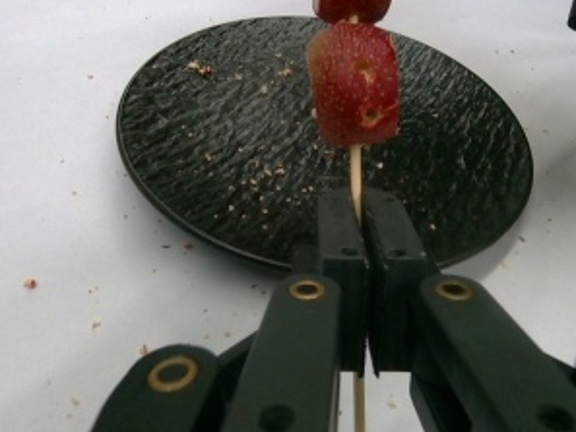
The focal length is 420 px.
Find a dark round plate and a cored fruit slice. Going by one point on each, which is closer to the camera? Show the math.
Dark round plate: pixel (231, 163), depth ≈ 19.9 cm
Cored fruit slice: pixel (350, 49), depth ≈ 9.1 cm
Comparison: 9.1 < 19.9
Answer: cored fruit slice
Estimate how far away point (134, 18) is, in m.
0.307
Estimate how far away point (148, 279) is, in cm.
16.5
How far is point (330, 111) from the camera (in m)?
0.093
